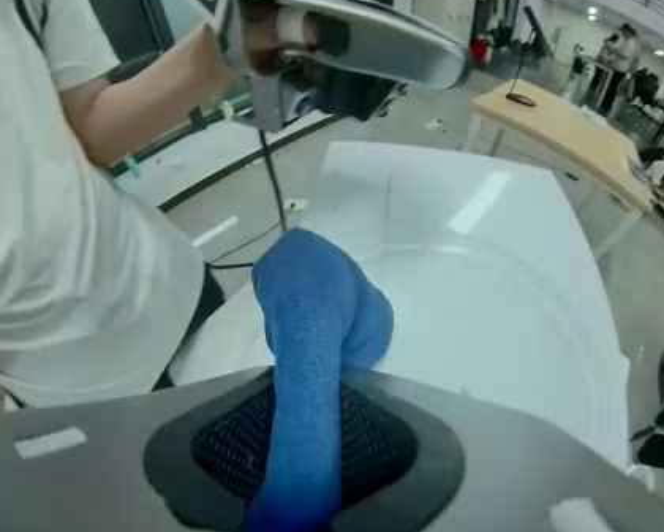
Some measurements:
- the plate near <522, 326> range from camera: 0.14 metres
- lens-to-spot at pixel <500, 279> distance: 0.16 metres
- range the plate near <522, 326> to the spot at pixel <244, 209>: 1.78 metres
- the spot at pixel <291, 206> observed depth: 1.66 metres
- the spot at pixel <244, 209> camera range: 1.67 metres
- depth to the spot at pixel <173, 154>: 1.55 metres
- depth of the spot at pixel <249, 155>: 1.90 metres
